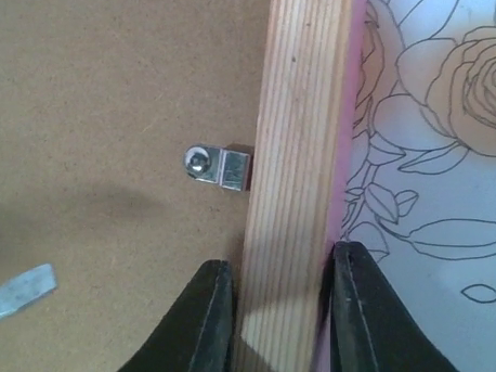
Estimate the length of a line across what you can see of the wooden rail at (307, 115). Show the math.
Actual span ~ 1.5 cm
Edges: (259, 110), (339, 119)
Apparent span = sqrt((339 - 259)**2 + (119 - 110)**2) = 81 px
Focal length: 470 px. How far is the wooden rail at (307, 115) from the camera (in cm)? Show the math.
Distance = focal length * actual span / apparent span = 470 * 1.5 / 81 = 8.7 cm
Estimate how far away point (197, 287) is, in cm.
7.7
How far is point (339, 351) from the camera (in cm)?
7.9
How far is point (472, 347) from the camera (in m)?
0.091
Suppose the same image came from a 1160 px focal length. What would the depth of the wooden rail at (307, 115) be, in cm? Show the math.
Distance = focal length * actual span / apparent span = 1160 * 1.5 / 81 = 21.5 cm
